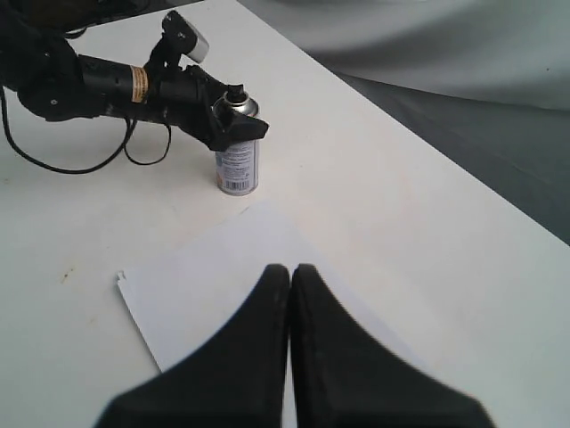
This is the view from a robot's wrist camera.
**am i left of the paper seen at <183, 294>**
no

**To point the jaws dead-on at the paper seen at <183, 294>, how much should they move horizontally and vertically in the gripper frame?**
The gripper should go 11.5 centimeters to the left and 20.9 centimeters down.

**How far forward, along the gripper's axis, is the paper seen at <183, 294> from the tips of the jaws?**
33.6 centimeters more.

